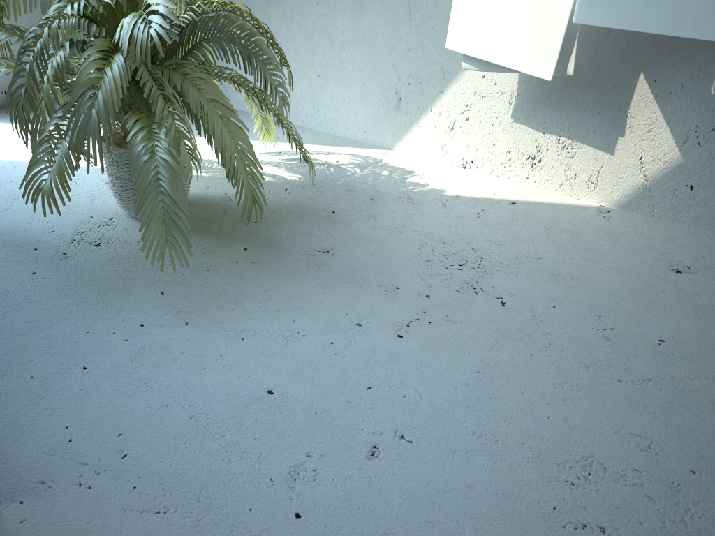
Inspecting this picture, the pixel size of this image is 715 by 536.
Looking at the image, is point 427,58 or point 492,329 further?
point 427,58

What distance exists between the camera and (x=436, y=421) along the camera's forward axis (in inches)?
54.4

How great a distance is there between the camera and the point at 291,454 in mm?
1293

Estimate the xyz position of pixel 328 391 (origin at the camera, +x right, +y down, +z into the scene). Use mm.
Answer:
(-68, 290, 1456)

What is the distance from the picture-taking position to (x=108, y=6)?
6.10 feet

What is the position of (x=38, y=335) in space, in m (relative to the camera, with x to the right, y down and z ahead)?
(-0.83, 0.17, 1.61)

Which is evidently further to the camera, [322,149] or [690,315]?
[322,149]

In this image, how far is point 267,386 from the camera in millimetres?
1466

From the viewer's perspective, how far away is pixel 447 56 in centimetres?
243

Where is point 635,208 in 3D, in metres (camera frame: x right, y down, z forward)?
(1.02, -0.22, 2.27)

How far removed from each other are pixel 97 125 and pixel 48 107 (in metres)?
0.22

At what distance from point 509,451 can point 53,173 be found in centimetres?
131

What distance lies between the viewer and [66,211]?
2.20 metres

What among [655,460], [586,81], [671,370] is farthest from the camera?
[586,81]

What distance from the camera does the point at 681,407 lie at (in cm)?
144

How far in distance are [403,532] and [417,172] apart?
1678mm

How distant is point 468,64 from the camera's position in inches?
87.2

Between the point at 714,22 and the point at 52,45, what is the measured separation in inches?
66.5

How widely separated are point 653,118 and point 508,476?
56.8 inches

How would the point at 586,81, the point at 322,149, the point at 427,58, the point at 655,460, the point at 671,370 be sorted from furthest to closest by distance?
the point at 322,149 > the point at 427,58 > the point at 586,81 > the point at 671,370 > the point at 655,460

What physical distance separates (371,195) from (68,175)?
1.10 metres

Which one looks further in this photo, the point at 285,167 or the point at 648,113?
the point at 285,167

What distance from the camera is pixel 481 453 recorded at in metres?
1.31
